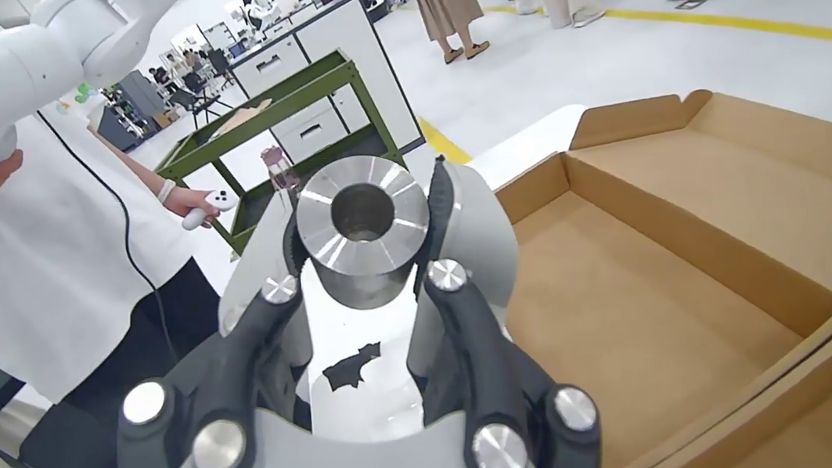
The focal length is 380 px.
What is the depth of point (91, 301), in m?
0.52
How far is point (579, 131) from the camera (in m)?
0.47
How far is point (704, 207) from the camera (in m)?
0.33
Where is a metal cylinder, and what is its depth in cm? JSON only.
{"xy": [360, 212], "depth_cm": 12.2}
